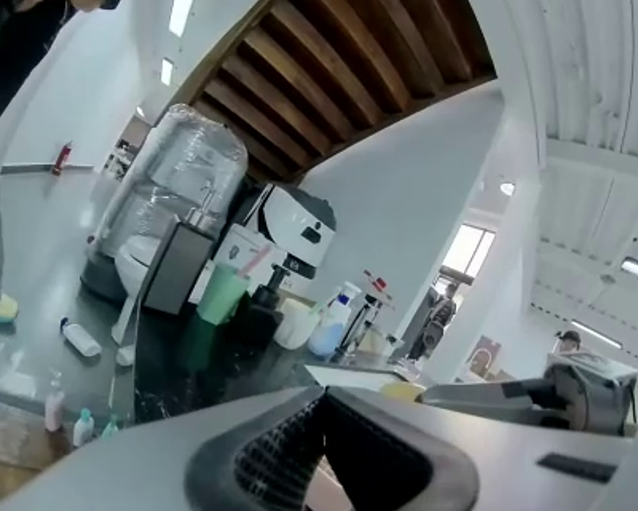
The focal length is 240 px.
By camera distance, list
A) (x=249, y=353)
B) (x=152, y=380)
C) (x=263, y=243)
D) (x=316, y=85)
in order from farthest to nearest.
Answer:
(x=316, y=85), (x=263, y=243), (x=249, y=353), (x=152, y=380)

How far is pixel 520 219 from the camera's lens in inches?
67.31

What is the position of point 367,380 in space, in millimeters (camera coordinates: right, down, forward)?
(118, 303, 531)

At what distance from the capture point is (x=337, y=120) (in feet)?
6.187

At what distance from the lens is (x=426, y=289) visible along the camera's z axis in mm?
1293

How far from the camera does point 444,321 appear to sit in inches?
145.30

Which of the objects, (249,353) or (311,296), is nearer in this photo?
(249,353)

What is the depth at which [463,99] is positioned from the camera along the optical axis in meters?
1.509

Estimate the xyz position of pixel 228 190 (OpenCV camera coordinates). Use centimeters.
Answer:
(-49.6, -36.1, 127.6)

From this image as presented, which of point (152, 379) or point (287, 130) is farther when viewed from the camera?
point (287, 130)

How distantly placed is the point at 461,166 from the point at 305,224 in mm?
1058

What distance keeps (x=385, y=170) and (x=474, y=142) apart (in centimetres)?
64.5

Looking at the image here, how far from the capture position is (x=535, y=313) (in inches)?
176.23

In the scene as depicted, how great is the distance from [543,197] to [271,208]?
2381 millimetres

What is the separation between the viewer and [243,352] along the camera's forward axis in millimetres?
336

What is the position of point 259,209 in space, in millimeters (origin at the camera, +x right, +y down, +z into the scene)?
(-387, -298, 1536)

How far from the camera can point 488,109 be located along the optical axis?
1.352 metres

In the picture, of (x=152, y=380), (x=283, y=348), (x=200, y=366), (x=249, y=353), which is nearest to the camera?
(x=152, y=380)

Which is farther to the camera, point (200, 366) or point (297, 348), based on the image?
point (297, 348)

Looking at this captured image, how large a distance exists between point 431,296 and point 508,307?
474.7 cm

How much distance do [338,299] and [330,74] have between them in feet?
5.574

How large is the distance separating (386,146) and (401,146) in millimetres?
130

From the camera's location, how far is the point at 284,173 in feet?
8.144
